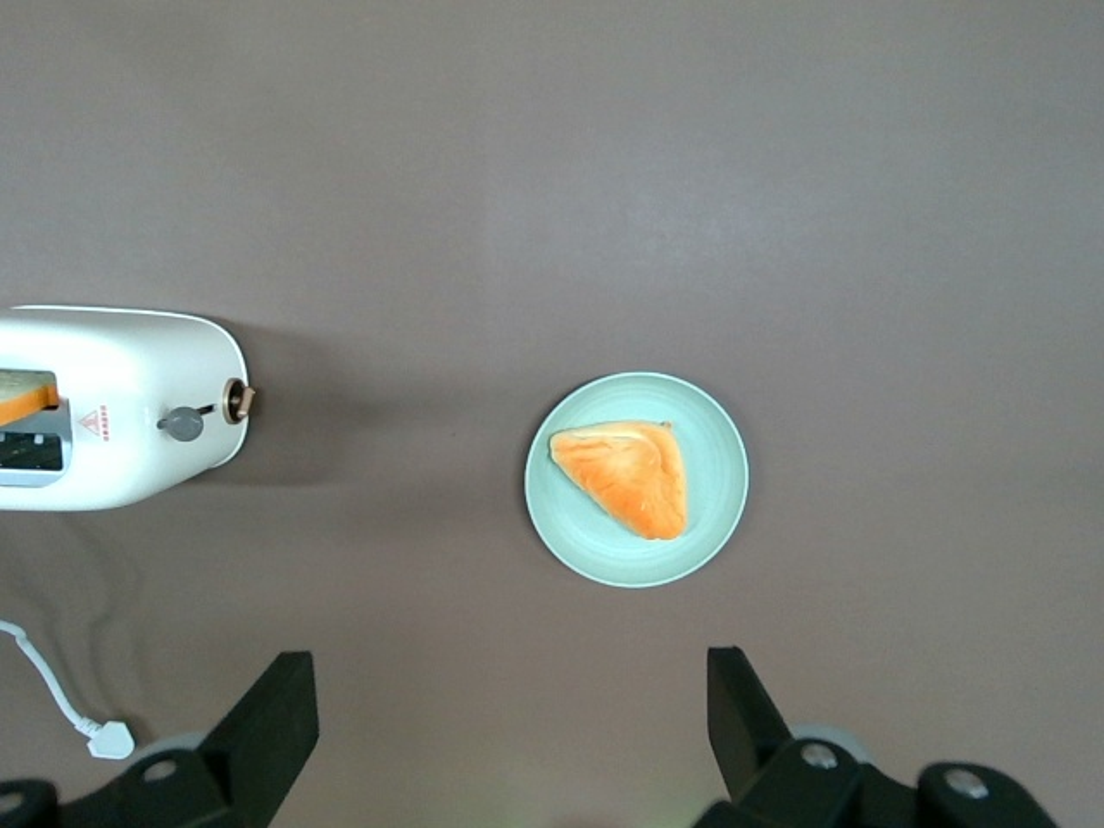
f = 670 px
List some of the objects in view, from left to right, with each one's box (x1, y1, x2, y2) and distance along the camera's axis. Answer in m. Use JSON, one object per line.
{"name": "triangular bread slice", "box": [0, 369, 59, 426], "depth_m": 0.426}
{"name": "white toaster", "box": [0, 305, 254, 511], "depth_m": 0.443}
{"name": "white power plug", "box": [0, 619, 135, 761], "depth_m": 0.630}
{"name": "light green plate", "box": [524, 373, 749, 588], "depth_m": 0.612}
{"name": "triangular bread slice", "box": [550, 421, 687, 540], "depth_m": 0.567}

